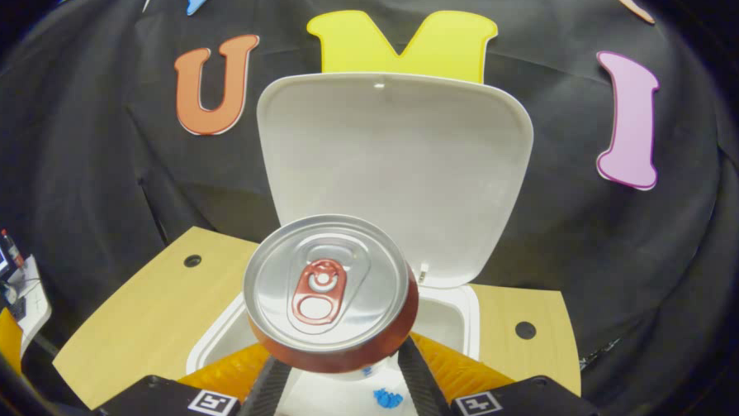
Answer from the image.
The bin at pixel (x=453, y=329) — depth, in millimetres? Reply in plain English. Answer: The bin at pixel (x=453, y=329) sits 200 mm from the camera.
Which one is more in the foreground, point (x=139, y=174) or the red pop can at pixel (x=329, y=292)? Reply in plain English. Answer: Between the red pop can at pixel (x=329, y=292) and point (x=139, y=174), the nearer to the camera turns out to be the red pop can at pixel (x=329, y=292).
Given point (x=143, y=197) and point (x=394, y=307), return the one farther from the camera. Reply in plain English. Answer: Comparing how far point (x=143, y=197) and point (x=394, y=307) are from the camera, the farther is point (x=143, y=197).
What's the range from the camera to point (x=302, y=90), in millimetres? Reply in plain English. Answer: The camera depth at point (x=302, y=90) is 152 mm.
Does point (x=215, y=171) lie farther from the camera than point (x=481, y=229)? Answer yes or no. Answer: yes
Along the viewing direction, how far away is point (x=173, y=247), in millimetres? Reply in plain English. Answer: Point (x=173, y=247) lies at roughly 642 mm from the camera.
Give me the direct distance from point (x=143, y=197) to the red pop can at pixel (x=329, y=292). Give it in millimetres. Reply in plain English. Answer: A straight line from point (x=143, y=197) to the red pop can at pixel (x=329, y=292) would be 1024 mm long.
